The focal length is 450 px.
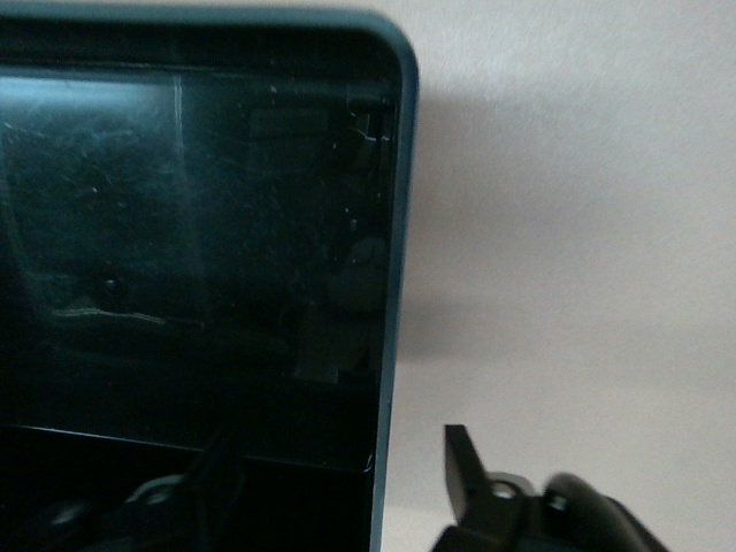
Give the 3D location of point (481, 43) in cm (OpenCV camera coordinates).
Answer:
(4.7, -9.9, 18.7)

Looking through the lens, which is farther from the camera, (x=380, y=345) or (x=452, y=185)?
(x=380, y=345)

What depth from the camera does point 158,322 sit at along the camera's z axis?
0.240 metres

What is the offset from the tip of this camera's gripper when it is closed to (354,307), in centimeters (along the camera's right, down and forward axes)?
(0.3, -4.5, 6.1)

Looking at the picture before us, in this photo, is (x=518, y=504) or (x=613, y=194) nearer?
(x=518, y=504)

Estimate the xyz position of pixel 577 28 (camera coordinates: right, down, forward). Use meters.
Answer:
(0.085, -0.102, 0.181)

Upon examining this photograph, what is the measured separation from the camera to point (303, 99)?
0.614 feet

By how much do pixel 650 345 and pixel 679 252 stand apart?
0.051 m

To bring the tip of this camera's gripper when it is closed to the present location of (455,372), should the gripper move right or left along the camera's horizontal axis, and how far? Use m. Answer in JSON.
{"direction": "right", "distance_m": 0.058}

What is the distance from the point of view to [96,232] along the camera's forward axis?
224 millimetres

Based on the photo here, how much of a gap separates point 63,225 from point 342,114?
155 millimetres

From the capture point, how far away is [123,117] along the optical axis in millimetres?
198

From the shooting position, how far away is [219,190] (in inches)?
8.20

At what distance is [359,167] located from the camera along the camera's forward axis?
0.197 m

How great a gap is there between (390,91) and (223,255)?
0.112 meters

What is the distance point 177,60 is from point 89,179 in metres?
0.081

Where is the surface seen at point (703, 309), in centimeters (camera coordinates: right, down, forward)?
(16.5, 1.6, 21.9)

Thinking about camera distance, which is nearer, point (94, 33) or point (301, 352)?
point (94, 33)

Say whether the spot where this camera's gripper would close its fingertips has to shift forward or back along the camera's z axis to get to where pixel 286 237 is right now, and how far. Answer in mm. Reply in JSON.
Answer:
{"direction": "forward", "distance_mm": 50}

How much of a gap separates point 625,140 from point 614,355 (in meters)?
0.110

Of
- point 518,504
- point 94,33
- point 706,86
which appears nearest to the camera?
point 518,504

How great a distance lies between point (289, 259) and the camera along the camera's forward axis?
8.57 inches

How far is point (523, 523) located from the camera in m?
0.099

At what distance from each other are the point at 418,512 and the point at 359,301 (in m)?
0.162

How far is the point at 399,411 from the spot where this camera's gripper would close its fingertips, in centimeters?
10.3

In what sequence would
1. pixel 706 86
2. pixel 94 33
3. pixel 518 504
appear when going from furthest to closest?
pixel 706 86 > pixel 94 33 > pixel 518 504

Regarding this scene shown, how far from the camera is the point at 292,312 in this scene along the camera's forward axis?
229mm
